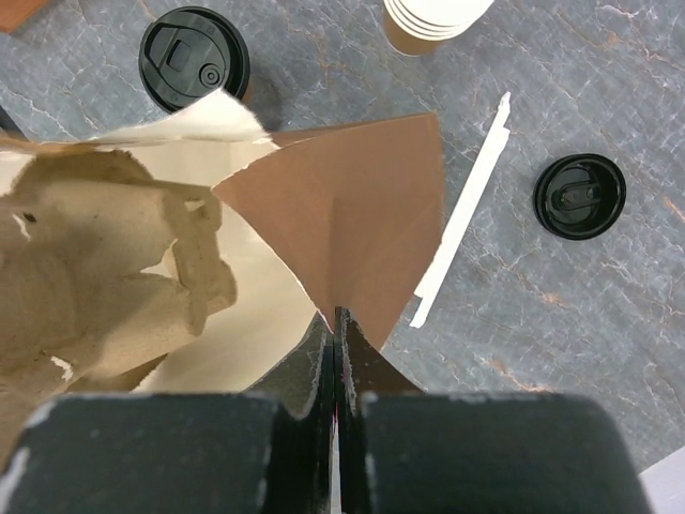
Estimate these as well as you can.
- What depth does the camera see the round black lid seen at x=195, y=56 at? Use millimetres.
= 326
- How far off is the white paper-wrapped stick seen at x=460, y=214 from whoever took this picture? Use millimetres.
= 459
- Along the camera's depth axis, how much farther is the surface at x=512, y=357 than the surface at x=78, y=186? Use millimetres.
= 353
- Out of the surface at x=222, y=407 and the loose black lid seen at x=578, y=195, which is closer in?
= surface at x=222, y=407
- is the surface at x=333, y=36 behind the surface at x=505, y=367 depth-wise
True or false?
= false
- Does the gap between the lens and the surface at x=434, y=292 exceed 230 millimetres? True or false?
= true
